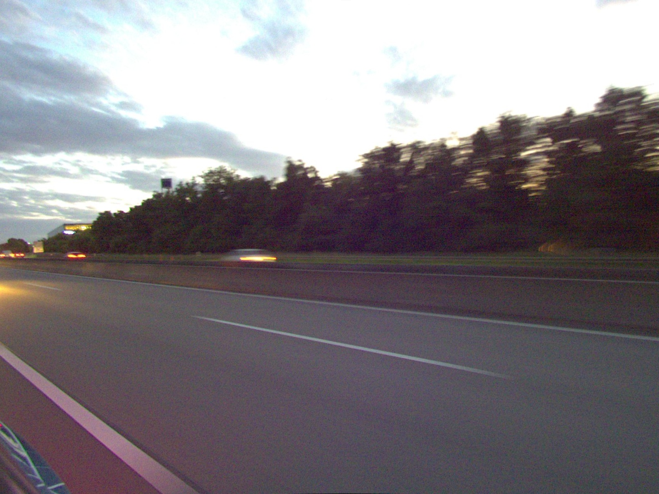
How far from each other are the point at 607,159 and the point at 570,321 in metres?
27.7

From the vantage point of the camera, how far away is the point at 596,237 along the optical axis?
28.9 metres

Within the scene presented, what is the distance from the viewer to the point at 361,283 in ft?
37.8

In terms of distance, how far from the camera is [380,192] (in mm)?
46862

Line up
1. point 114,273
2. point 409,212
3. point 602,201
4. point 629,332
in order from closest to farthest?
1. point 629,332
2. point 114,273
3. point 602,201
4. point 409,212

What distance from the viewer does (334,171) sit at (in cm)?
6224

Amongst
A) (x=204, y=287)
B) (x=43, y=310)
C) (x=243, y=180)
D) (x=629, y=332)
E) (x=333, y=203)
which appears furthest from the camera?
(x=243, y=180)

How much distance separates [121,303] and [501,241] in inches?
1144

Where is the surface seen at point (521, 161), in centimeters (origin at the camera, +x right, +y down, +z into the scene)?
(1707, -737, 3578)

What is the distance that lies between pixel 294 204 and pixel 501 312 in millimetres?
51296

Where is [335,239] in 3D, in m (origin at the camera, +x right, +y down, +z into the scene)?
(0.66, -0.88, 47.89)

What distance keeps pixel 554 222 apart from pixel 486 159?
8419 millimetres

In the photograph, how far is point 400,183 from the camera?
147 feet

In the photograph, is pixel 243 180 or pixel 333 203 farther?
pixel 243 180

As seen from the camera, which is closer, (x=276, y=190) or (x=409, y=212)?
(x=409, y=212)

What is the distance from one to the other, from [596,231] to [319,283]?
84.7 feet

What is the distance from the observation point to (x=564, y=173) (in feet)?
109

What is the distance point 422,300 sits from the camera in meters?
10.1

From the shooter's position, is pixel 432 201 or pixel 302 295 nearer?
pixel 302 295

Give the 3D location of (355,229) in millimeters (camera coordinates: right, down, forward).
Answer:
(2869, -1900, 44989)

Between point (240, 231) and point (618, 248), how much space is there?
49.8 m

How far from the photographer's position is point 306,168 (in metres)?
57.6

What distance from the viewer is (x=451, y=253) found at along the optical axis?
36423 millimetres
